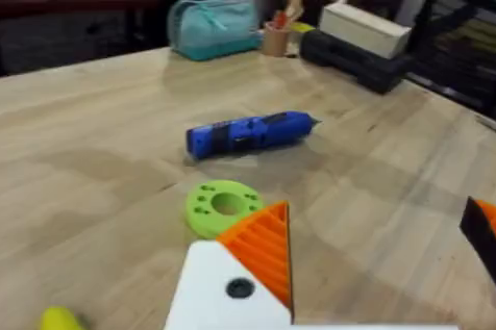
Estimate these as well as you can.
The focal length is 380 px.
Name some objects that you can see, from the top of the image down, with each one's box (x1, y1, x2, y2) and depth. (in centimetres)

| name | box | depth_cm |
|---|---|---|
| teal pouch | [168, 0, 261, 60] | 73.0 |
| beige box | [319, 3, 411, 58] | 86.1 |
| brown cup | [261, 22, 290, 57] | 85.2 |
| black tool case | [300, 29, 410, 94] | 83.3 |
| blue electric screwdriver | [187, 111, 318, 159] | 52.1 |
| green ring | [185, 180, 264, 239] | 43.7 |

